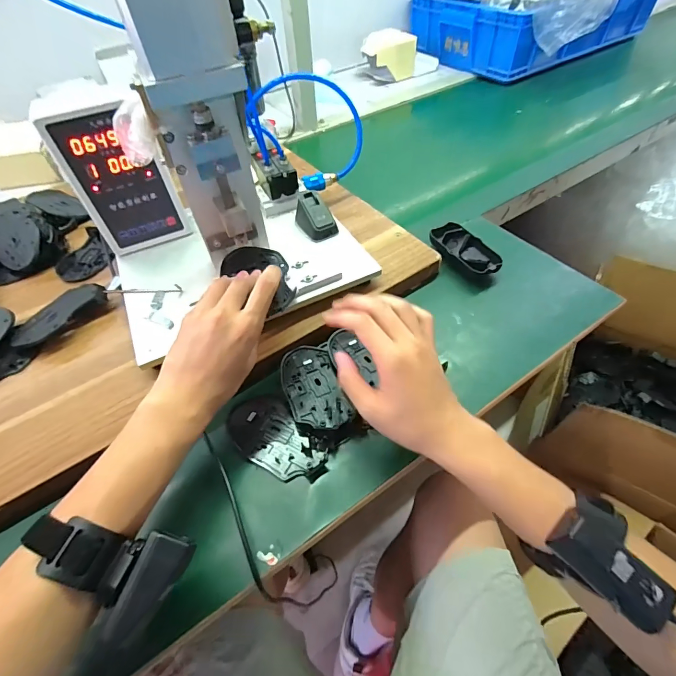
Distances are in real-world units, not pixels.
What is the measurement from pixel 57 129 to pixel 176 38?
0.244m

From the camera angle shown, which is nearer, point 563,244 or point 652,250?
point 652,250

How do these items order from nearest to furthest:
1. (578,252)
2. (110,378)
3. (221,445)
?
(221,445) → (110,378) → (578,252)

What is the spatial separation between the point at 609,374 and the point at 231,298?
858mm

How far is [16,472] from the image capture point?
36.7 cm

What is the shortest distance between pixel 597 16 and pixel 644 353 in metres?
0.789

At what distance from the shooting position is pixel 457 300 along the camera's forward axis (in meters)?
0.506

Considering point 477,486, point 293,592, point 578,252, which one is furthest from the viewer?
point 578,252

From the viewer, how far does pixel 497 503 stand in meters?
0.301

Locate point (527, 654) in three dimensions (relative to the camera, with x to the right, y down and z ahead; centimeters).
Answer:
(19.8, 33.0, 39.4)

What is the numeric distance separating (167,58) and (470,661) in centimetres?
60.7

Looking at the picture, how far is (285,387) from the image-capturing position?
0.415m

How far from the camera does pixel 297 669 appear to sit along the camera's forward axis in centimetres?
45.3

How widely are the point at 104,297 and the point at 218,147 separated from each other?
0.903ft

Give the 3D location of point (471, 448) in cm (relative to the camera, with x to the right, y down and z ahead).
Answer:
(11.0, 9.1, 31.2)

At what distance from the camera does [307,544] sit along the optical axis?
0.344 metres

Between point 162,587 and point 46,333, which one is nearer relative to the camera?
point 162,587

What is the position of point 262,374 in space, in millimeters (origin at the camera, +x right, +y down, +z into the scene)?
(-89, 43, 446)

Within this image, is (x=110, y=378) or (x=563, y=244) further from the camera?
(x=563, y=244)

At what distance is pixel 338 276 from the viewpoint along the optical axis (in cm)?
46.3

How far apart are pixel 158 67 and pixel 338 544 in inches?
36.35

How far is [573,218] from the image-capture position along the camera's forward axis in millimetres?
1055

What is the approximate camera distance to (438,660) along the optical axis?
0.416m
